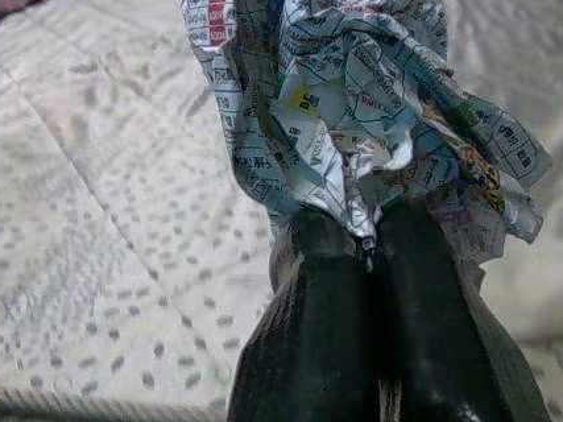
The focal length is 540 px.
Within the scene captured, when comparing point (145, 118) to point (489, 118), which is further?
point (145, 118)

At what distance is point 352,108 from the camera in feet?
0.339

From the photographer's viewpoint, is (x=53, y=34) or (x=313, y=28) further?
(x=53, y=34)

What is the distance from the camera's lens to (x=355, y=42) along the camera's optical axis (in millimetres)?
103

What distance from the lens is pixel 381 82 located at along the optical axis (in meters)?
0.101

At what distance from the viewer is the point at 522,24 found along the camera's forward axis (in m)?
0.656

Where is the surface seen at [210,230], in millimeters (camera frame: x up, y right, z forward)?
(-13, -46, 357)

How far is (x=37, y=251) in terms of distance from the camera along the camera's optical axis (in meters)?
0.362

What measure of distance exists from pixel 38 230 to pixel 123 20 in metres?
0.526

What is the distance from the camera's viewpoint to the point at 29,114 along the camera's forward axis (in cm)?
55.4

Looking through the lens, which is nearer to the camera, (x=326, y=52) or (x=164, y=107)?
(x=326, y=52)

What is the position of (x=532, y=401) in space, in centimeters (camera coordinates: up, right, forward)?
(-2.2, 2.9, 6.0)

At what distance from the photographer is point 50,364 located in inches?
11.16

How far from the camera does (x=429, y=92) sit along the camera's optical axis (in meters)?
0.104

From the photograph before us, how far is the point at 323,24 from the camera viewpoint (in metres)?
0.103

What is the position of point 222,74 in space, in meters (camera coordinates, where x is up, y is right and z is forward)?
(0.025, -0.011, 0.101)

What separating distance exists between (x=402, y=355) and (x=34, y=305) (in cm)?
30.0

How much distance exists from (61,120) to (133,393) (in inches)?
13.89

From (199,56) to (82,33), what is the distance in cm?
75.2

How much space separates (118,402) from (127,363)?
2.1cm

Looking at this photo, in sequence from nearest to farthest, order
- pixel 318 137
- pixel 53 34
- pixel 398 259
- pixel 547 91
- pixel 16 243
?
pixel 398 259 < pixel 318 137 < pixel 16 243 < pixel 547 91 < pixel 53 34

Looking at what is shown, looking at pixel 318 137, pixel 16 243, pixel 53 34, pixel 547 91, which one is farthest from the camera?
pixel 53 34
